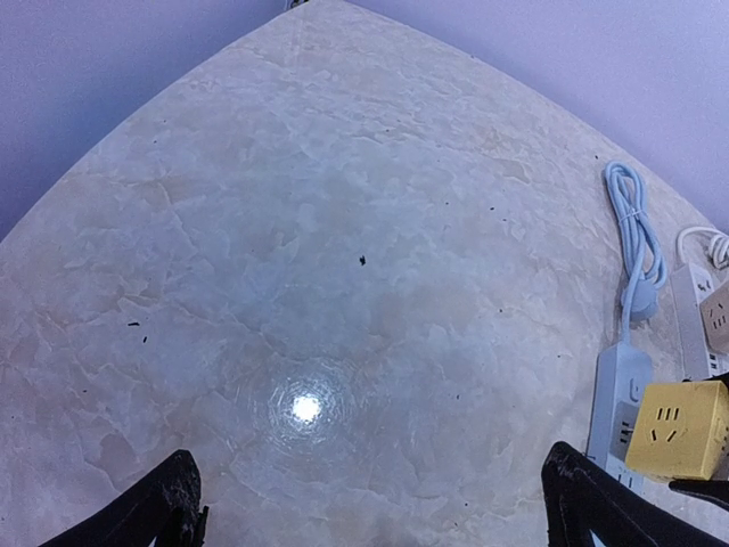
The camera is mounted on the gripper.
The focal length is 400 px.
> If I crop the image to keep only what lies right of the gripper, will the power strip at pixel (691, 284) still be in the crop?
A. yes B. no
A
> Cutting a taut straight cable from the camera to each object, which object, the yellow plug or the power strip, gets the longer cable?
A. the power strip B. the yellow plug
A
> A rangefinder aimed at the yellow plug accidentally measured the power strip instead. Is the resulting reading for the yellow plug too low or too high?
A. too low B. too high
B
